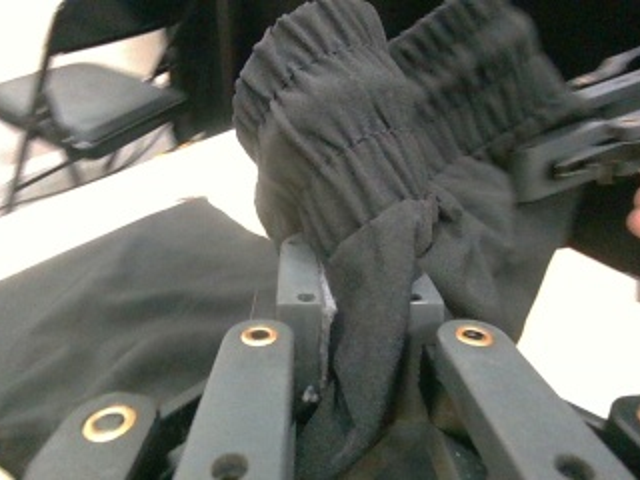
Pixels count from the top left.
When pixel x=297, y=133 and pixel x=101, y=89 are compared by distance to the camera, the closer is pixel x=297, y=133.
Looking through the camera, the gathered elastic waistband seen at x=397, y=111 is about 9.8 centimetres away.
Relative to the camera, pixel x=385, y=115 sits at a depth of 9.6 centimetres.
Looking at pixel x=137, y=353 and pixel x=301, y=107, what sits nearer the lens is pixel x=301, y=107.
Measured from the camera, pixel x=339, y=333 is 8.5 centimetres away.
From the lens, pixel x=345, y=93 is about 9.2 centimetres away.
